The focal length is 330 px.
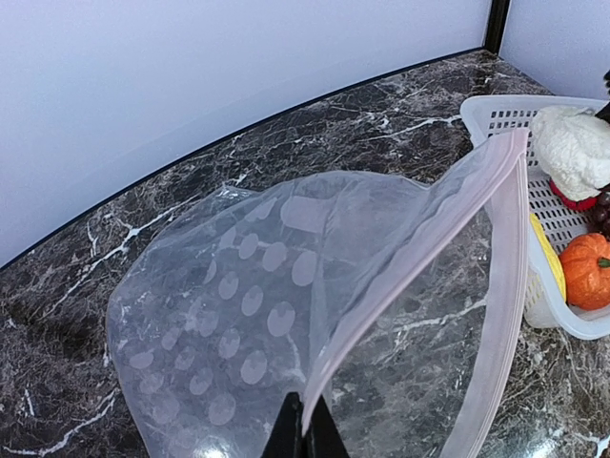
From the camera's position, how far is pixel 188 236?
381 millimetres

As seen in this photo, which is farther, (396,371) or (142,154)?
(142,154)

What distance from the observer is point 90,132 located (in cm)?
37.9

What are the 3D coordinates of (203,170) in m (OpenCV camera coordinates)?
(-0.130, -0.083, 0.437)

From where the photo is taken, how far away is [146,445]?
0.817 ft

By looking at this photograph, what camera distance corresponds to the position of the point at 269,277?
346 mm

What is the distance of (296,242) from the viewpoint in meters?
0.358

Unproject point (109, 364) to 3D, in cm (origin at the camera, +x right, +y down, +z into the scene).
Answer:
(-20.7, 14.8, 29.9)

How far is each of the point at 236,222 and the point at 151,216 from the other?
125mm

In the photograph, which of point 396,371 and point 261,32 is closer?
point 396,371

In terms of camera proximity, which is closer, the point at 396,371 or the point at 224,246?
the point at 396,371

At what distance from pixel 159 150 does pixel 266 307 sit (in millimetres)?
297

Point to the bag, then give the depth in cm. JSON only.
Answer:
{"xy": [248, 305], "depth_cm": 33.2}

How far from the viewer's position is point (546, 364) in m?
0.235

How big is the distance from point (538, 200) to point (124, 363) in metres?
0.518

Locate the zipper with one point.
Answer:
(419, 253)

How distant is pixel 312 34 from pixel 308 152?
188 millimetres

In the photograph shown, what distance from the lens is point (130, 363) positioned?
0.298 metres

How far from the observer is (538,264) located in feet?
0.625
